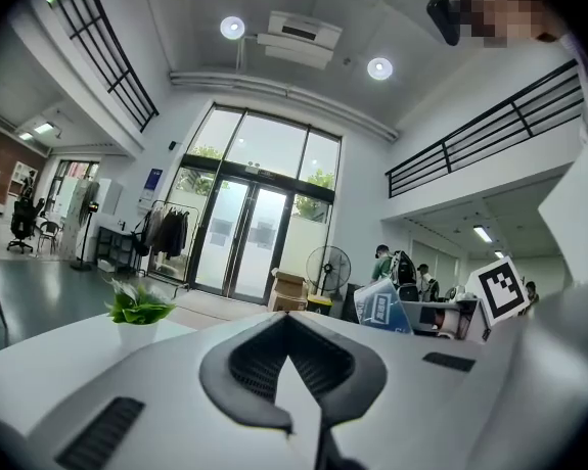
From the viewpoint of this photo, pixel (348,271) is 9.3 feet away.
As the crow flies, pixel (253,151) to pixel (313,105) is 6.2 feet.
Looking through the camera, pixel (308,281) is about 9.7 feet away.
The range from the camera to pixel (257,309) is 8.4 feet.
